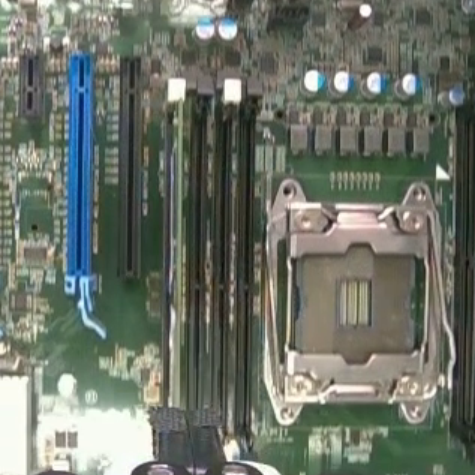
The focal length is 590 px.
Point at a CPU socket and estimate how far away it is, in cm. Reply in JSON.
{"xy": [357, 319], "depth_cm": 25.1}
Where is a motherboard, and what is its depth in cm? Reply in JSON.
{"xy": [230, 180], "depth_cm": 24.9}
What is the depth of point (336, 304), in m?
0.250
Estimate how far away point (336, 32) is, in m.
0.252
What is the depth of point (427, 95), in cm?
25.4
